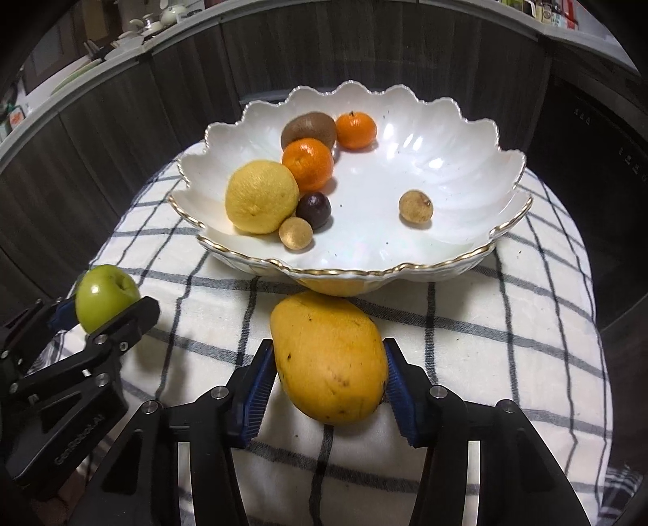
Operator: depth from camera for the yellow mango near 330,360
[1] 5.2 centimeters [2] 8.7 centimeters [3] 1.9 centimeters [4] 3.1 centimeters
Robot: 2
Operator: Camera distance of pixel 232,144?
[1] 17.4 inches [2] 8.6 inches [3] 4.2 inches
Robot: 2
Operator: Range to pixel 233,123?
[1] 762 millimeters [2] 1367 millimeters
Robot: 1
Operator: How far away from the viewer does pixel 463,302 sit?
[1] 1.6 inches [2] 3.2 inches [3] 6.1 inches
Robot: 3
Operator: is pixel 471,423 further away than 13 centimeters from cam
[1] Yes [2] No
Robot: 2
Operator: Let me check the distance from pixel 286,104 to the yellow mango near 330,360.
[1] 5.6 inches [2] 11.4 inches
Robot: 2
